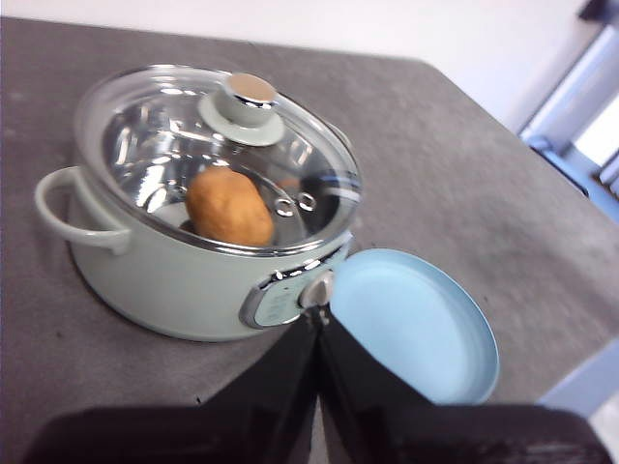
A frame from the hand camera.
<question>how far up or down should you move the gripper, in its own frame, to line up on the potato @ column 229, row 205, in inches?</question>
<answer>down: 1.4</answer>
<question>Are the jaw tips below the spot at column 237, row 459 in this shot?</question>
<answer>No</answer>
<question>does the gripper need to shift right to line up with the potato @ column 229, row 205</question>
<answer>No</answer>
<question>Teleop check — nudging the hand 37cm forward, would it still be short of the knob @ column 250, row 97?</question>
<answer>No</answer>
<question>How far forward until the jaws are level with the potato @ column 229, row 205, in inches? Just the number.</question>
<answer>9.5</answer>
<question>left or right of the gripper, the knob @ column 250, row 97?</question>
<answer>left</answer>
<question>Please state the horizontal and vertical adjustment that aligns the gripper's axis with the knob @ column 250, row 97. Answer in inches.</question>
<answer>left: 2.0 / up: 2.0</answer>
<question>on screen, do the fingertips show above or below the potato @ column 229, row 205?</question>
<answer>Below</answer>
